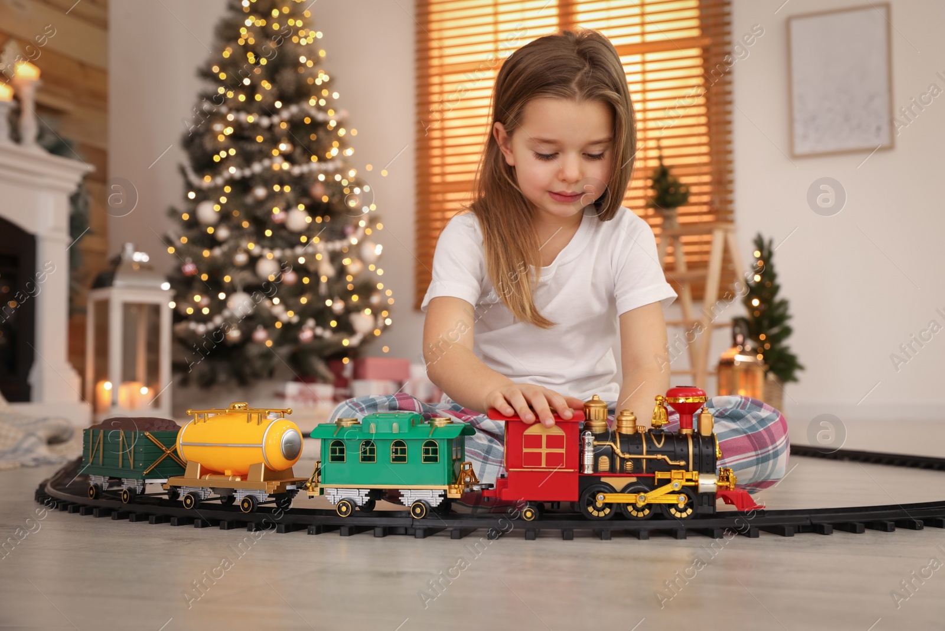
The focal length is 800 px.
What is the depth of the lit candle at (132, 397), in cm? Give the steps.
Endpoints: (117, 400), (146, 400)
Actual size ≈ 13.9 cm
Apparent size = 146 - 117 = 29 px
Distance = focal length · actual size / apparent size = 800 · 13.9 / 29 = 383.4 cm
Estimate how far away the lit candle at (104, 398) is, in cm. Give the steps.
Endpoints: (103, 380), (103, 412)
Actual size ≈ 15.5 cm
Apparent size = 412 - 380 = 32 px
Distance = focal length · actual size / apparent size = 800 · 15.5 / 32 = 387.5 cm
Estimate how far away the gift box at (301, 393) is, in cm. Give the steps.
Endpoints: (276, 393), (333, 396)
Actual size ≈ 31.5 cm
Apparent size = √((333 - 276)² + (396 - 393)²) = 57 px
Distance = focal length · actual size / apparent size = 800 · 31.5 / 57 = 442.1 cm
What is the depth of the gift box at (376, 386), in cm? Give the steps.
Endpoints: (351, 388), (400, 386)
Actual size ≈ 26.7 cm
Apparent size = √((400 - 351)² + (388 - 386)²) = 49 px
Distance = focal length · actual size / apparent size = 800 · 26.7 / 49 = 435.9 cm
